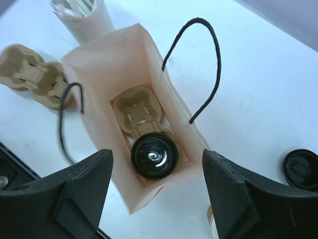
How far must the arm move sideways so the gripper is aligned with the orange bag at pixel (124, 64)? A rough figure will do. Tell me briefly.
About 54mm to the left.
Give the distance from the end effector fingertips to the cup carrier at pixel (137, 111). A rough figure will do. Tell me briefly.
Estimated at 354mm.
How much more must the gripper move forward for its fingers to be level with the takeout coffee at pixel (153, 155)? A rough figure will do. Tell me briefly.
Roughly 97mm ahead of the tips.
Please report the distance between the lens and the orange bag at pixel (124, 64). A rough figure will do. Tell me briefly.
Close to 331mm.
